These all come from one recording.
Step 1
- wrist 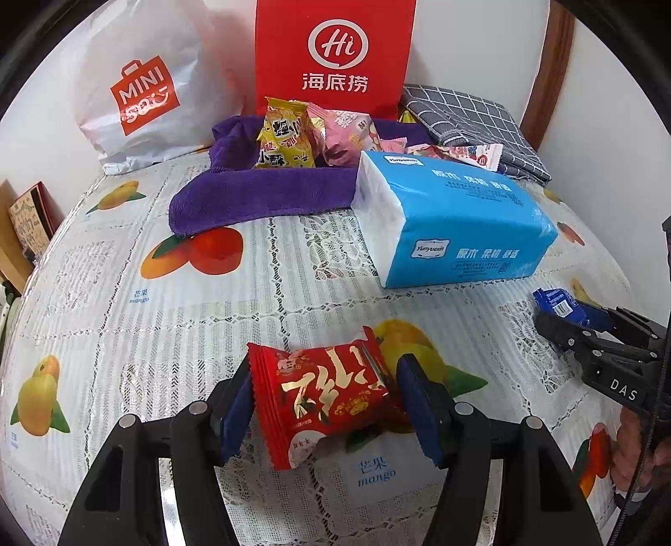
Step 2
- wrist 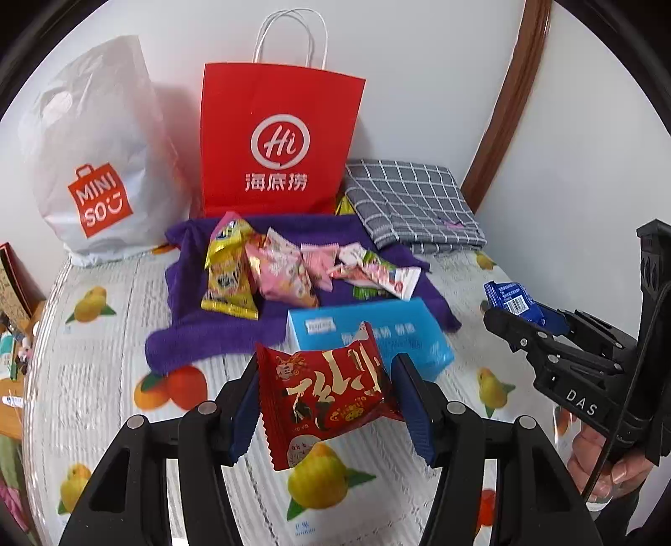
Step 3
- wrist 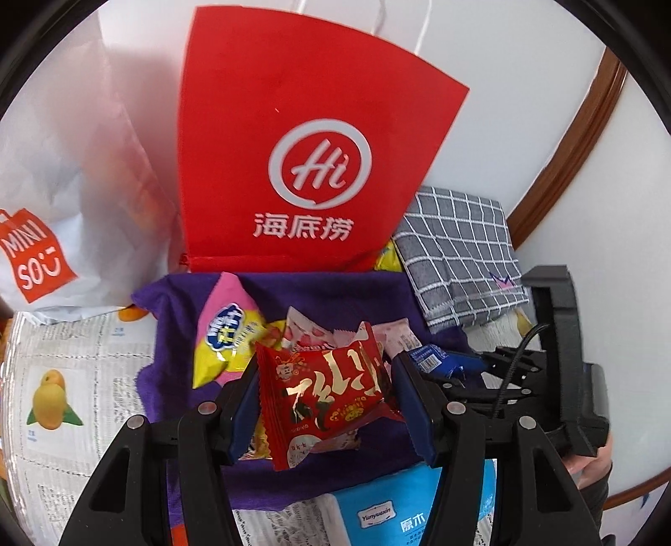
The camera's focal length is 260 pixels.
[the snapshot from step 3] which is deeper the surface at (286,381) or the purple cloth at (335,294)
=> I'd go with the purple cloth at (335,294).
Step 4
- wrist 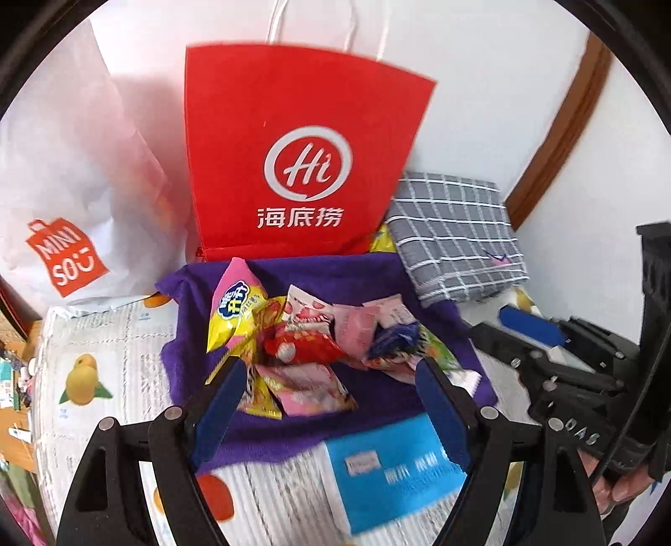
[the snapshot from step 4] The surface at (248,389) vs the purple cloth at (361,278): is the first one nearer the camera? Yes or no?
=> yes
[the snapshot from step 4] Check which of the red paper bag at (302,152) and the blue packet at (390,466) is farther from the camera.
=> That's the red paper bag.
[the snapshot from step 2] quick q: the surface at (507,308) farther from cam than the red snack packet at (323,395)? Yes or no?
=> yes
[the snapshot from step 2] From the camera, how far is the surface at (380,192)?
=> Around 47.8 cm.
